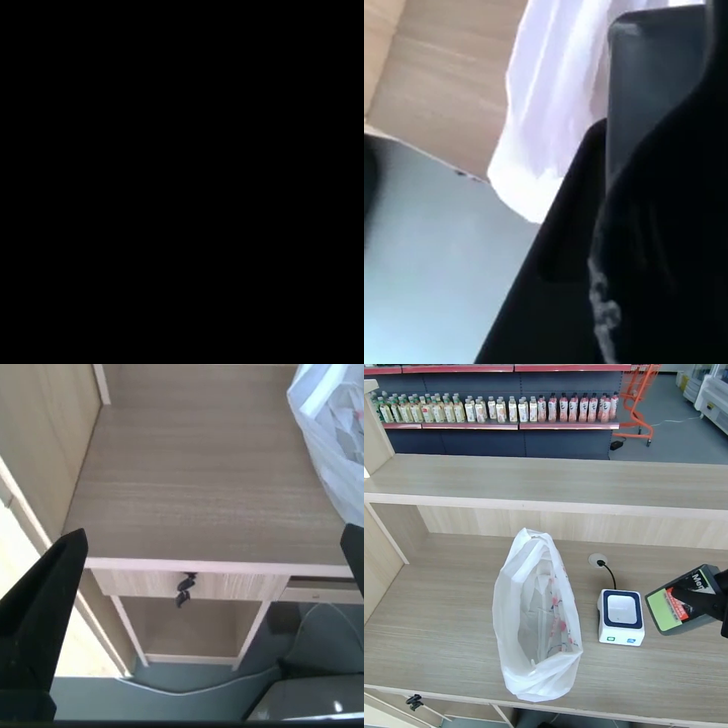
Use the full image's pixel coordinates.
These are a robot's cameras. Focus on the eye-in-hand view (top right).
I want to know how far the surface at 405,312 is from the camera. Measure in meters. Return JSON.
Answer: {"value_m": 1.747}
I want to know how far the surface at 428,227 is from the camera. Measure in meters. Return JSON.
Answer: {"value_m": 1.756}
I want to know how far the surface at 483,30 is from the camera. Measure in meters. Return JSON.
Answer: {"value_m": 0.620}
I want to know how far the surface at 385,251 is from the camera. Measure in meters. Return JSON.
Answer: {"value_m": 1.872}
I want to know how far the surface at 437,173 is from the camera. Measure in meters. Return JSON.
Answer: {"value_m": 1.779}
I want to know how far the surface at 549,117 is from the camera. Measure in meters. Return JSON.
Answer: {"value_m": 0.445}
